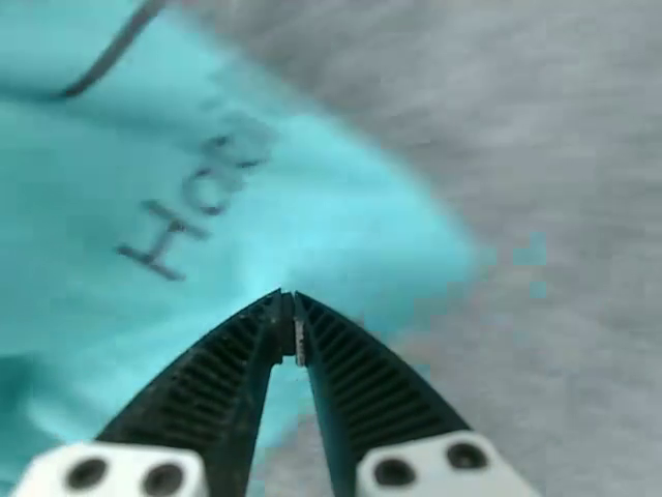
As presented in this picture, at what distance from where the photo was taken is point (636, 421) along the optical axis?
19.0 centimetres

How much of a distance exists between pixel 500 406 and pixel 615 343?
0.049 metres

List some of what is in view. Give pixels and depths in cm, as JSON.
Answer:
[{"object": "teal shirt", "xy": [155, 186], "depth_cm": 14.7}]

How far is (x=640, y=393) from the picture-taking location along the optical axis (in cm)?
18.5

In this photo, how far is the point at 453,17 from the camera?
0.429ft

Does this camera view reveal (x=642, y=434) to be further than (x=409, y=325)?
Yes

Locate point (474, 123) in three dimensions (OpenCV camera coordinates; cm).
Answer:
(4.5, -3.6, 14.2)

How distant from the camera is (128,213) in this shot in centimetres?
14.9

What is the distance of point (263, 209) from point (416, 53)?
0.212 ft

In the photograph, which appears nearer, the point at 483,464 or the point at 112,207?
the point at 483,464

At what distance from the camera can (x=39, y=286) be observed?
154mm

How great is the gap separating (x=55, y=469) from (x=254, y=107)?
102mm

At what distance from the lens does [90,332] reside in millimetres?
161

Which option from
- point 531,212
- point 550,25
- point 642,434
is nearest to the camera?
point 550,25

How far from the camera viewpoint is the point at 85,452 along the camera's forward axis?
0.244 feet

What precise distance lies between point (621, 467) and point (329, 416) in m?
0.175

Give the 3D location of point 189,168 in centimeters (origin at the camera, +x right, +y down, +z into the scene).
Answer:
(-4.2, -2.3, 14.5)

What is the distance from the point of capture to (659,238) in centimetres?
16.2
